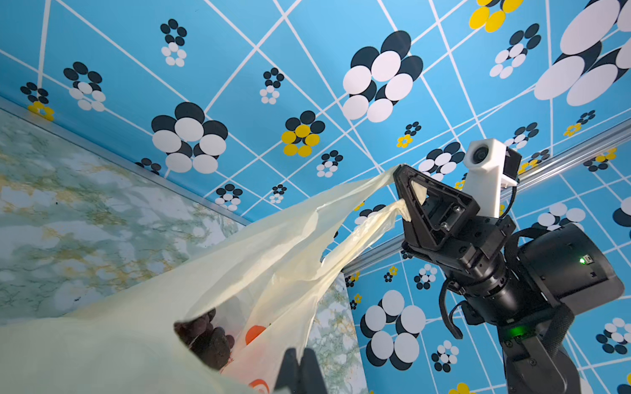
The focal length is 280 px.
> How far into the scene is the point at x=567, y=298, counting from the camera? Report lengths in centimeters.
30.2 cm.
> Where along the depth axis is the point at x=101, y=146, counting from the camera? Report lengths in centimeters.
54.7 cm.
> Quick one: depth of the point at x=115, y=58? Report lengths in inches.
17.5 in.
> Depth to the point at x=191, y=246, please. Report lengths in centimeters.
59.1 cm.
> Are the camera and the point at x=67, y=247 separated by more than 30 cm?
Yes.
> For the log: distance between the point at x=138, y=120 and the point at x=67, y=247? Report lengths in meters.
0.247 m.
